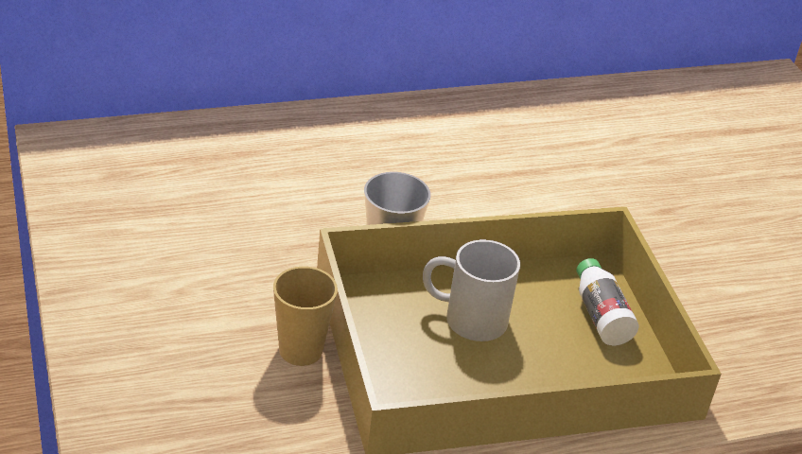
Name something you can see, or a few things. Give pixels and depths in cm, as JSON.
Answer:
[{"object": "mug", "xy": [475, 296], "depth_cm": 154.1}]

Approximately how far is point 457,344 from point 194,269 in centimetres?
34.0

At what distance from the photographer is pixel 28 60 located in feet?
5.814

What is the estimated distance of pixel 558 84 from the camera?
2048 mm

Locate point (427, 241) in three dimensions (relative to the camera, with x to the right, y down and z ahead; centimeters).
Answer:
(3.4, 1.8, 164.8)

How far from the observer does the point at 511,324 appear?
161.1 cm

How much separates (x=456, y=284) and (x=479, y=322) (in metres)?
0.054

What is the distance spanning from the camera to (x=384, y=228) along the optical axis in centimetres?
161.7

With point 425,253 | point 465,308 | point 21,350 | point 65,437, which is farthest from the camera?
point 21,350

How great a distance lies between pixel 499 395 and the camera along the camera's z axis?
1417 millimetres

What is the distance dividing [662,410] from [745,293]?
0.285m

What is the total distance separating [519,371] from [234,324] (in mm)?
341

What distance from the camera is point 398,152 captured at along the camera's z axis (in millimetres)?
1868

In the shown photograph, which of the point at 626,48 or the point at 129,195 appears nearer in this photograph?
the point at 129,195

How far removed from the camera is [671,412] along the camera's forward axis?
4.927 feet

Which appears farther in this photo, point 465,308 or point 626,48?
point 626,48

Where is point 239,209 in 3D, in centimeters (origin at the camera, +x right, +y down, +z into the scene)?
(-21.1, -2.3, 173.5)

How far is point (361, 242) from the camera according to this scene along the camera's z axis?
5.326 ft
